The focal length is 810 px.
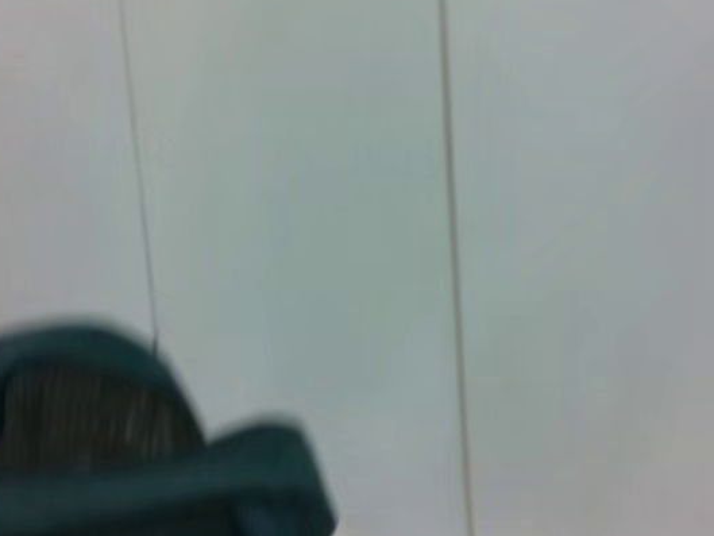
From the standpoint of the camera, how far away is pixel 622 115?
46.2 centimetres

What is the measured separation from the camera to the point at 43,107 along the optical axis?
2.788 feet

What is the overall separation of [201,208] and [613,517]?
0.410 m

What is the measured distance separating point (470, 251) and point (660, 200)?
12.7 cm

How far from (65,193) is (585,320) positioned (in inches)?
22.65

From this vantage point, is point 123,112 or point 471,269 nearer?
point 471,269

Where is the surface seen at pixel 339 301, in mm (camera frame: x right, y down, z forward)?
(-13, 26, 619)

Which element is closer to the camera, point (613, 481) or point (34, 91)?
point (613, 481)

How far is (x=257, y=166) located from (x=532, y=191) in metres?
0.243

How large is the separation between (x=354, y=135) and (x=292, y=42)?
3.49 inches

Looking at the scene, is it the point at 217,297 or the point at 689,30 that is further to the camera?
the point at 217,297

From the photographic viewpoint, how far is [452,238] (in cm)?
54.3

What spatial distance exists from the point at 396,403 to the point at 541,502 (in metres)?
0.124

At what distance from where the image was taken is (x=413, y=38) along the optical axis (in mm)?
536

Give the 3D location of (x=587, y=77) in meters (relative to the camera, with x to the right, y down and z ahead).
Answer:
(0.132, -0.109, 0.470)

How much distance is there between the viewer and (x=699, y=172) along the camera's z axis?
442 mm

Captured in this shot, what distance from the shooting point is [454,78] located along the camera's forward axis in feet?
1.715

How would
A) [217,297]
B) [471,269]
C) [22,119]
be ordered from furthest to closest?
[22,119] → [217,297] → [471,269]

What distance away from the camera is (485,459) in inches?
21.86

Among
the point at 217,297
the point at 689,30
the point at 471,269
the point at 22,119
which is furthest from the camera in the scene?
the point at 22,119

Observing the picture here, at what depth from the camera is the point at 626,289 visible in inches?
18.76

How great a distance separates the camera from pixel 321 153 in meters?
0.606

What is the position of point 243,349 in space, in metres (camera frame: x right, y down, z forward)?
(-0.097, 0.070, 0.700)
